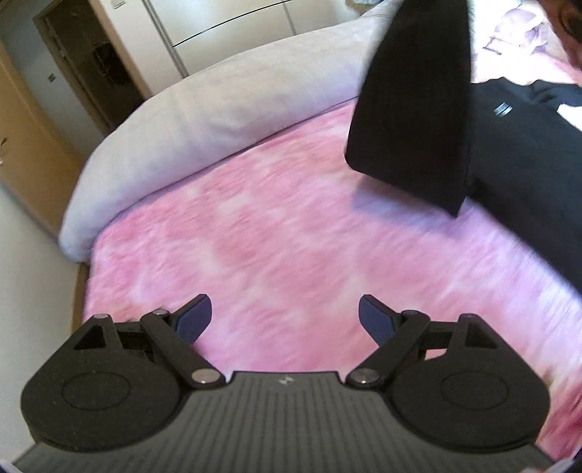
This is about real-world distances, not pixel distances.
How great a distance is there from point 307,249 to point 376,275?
10.4cm

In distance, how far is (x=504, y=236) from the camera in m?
0.28

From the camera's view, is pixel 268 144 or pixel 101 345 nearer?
pixel 101 345

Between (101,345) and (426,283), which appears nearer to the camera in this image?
(101,345)

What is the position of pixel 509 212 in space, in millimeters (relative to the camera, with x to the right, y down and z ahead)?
(311, -29, 287)

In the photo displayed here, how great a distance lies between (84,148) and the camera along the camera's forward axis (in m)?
2.21

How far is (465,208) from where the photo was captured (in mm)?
325

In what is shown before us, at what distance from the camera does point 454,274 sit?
0.907ft

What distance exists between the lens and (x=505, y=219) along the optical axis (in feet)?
0.94

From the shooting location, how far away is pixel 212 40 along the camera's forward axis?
1377mm

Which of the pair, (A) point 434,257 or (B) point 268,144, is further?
(B) point 268,144

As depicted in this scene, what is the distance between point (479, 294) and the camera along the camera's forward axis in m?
0.25

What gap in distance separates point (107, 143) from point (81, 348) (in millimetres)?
810

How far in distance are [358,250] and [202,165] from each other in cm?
40.4

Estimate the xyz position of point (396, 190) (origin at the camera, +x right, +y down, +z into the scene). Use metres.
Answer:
(0.163, -0.064, 0.386)

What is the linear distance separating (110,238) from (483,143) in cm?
78.8

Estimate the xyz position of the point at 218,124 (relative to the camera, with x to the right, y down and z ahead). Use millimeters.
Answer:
(-153, -235, 540)

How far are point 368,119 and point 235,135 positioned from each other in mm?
342

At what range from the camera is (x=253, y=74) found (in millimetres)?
600

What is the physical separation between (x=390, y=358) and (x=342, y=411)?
2.6 cm

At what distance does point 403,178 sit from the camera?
313 mm

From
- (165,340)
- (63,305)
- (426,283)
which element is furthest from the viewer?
(63,305)

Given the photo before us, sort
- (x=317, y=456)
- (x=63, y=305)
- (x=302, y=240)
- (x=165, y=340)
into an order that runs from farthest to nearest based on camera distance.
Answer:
(x=63, y=305) → (x=302, y=240) → (x=165, y=340) → (x=317, y=456)
